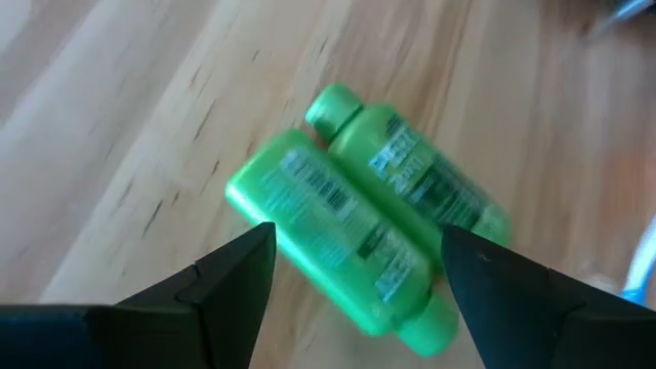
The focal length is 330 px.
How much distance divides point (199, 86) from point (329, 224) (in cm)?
8.9

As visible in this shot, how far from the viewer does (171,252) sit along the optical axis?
130 millimetres

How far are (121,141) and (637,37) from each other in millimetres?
336

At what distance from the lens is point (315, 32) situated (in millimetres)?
173

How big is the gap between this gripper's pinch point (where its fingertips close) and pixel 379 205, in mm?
25

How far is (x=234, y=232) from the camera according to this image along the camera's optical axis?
5.41 inches

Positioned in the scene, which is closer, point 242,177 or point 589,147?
point 242,177

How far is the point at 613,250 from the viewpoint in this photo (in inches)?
7.16

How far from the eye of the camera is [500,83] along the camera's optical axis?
0.195 metres

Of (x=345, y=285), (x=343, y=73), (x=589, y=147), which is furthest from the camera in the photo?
(x=589, y=147)

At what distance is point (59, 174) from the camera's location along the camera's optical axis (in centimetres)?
12.7

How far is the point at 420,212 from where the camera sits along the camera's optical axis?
13.1 cm

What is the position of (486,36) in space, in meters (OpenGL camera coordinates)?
(0.096, 0.093, -0.202)

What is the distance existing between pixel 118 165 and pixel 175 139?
0.079ft

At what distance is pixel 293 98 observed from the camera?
0.524 ft

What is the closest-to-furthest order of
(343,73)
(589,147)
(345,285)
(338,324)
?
(345,285), (338,324), (343,73), (589,147)

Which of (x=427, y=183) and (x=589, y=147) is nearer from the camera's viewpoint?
(x=427, y=183)

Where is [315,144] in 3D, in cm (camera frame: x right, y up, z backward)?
(-0.6, 1.8, -14.0)

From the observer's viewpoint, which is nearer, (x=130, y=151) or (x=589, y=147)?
(x=130, y=151)

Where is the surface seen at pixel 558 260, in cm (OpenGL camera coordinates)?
(11.9, -3.8, -17.2)

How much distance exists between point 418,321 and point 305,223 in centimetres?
5.4

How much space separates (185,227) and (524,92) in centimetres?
20.0

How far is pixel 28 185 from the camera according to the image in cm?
12.4

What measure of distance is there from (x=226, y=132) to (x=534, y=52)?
7.73 inches

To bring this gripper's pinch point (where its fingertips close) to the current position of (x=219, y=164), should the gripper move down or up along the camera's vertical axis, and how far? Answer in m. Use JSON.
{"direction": "up", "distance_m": 0.029}

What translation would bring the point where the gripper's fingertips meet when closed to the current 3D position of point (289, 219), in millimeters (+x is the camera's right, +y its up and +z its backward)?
(-24, 8, -7)

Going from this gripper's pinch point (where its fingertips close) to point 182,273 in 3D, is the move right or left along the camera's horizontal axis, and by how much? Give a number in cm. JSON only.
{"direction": "left", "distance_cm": 4.1}
